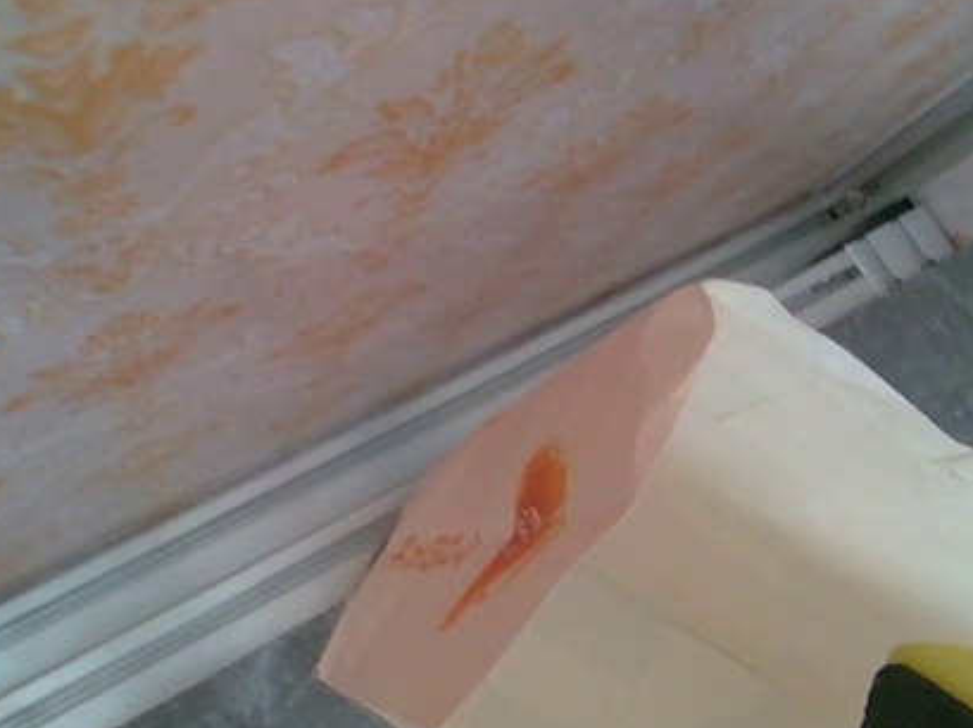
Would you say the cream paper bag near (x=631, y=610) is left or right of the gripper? Right.
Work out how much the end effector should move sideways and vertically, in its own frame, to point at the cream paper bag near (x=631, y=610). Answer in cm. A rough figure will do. Right 4 cm, down 5 cm.
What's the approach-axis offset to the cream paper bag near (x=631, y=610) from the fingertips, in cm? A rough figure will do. About 7 cm.
